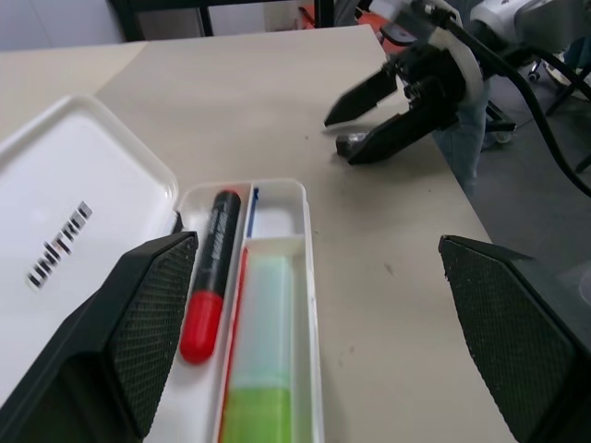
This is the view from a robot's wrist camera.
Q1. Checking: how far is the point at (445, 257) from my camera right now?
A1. It's 10.2cm away.

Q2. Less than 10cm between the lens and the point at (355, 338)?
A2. No

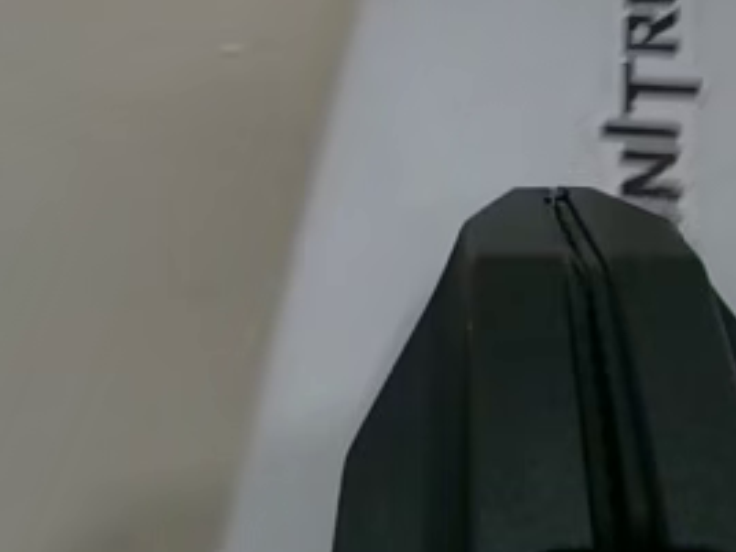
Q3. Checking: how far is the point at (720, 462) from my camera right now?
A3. It's 6.3cm away.

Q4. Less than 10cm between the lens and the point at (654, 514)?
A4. Yes

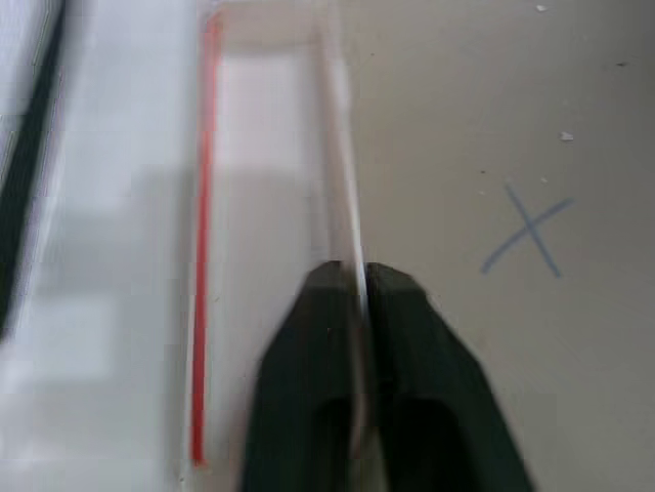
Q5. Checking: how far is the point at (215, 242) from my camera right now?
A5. It's 11.7cm away.

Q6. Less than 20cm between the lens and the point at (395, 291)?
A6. Yes

